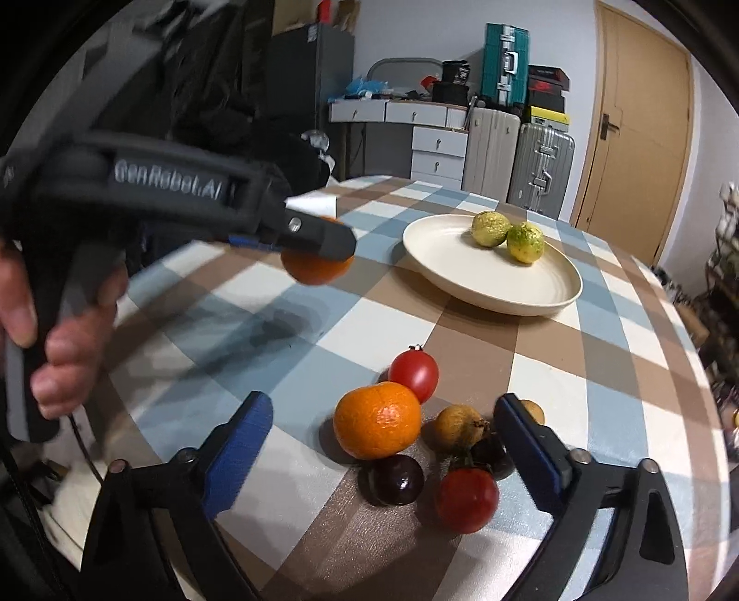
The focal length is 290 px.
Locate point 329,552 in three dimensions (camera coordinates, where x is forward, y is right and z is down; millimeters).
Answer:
(97, -25, 106)

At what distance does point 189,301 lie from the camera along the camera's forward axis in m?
0.233

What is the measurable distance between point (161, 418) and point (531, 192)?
218.8 cm

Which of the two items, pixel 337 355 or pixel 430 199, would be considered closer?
pixel 337 355

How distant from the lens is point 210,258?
0.993 ft

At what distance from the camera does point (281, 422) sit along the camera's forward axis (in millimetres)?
150

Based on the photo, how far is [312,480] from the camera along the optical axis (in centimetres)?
12.6

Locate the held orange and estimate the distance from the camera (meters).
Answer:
(314,271), 0.155 meters

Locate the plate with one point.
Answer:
[485, 287]

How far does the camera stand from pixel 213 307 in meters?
0.228

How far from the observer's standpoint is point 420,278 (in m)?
0.282

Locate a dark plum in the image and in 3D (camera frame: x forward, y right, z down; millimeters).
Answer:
(396, 479), at (109, 6, 68)

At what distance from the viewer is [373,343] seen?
20.8 cm

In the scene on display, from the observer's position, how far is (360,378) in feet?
0.594

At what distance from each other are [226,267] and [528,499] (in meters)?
0.347

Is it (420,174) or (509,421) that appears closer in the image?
(509,421)

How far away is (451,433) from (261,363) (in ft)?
0.436

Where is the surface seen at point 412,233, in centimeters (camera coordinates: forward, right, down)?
(31.9, 3.4, -10.2)

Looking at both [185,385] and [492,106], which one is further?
[492,106]

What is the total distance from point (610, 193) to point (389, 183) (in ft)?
8.126
